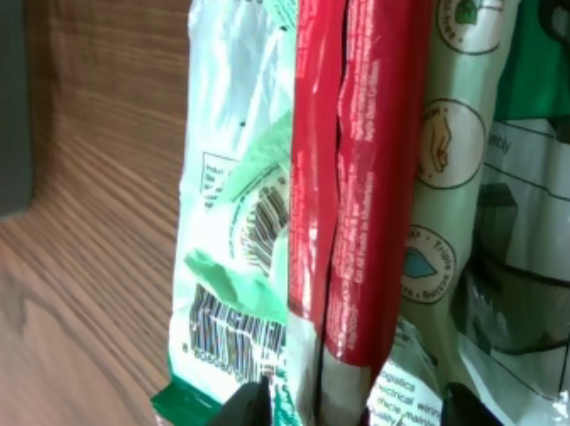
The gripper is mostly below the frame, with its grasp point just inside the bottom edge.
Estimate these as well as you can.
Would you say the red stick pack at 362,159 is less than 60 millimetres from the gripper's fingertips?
Yes.
